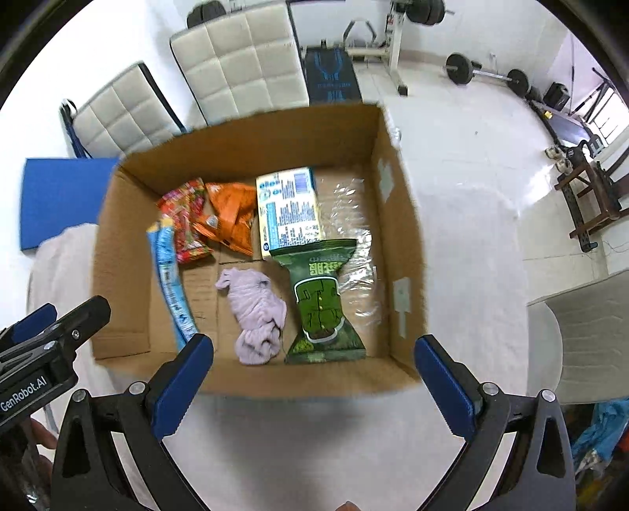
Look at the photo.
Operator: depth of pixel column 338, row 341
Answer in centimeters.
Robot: I'd say 21.2 cm.
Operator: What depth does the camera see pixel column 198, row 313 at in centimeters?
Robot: Its depth is about 27.0 cm.
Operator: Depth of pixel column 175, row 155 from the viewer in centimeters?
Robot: The depth is 23.0 cm.
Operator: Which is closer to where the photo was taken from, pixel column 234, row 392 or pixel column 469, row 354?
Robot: The nearer one is pixel column 234, row 392.
